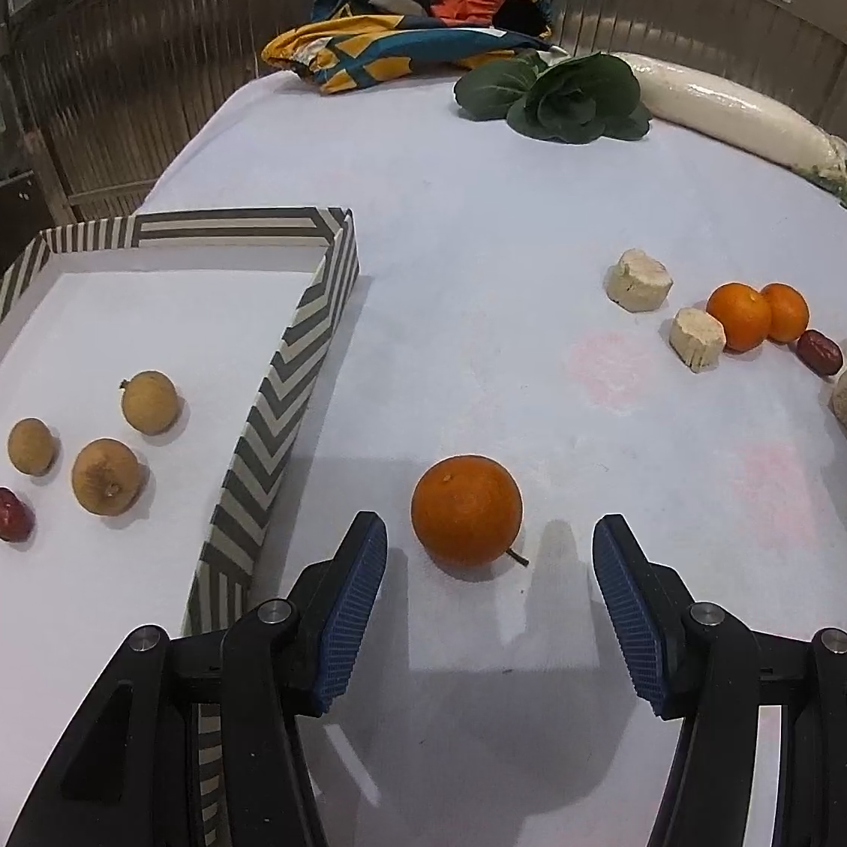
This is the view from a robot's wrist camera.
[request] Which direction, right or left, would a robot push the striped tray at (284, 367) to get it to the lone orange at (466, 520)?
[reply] Right.
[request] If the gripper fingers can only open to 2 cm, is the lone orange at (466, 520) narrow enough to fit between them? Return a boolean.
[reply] False
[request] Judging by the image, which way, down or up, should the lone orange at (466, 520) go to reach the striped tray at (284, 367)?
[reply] Up.
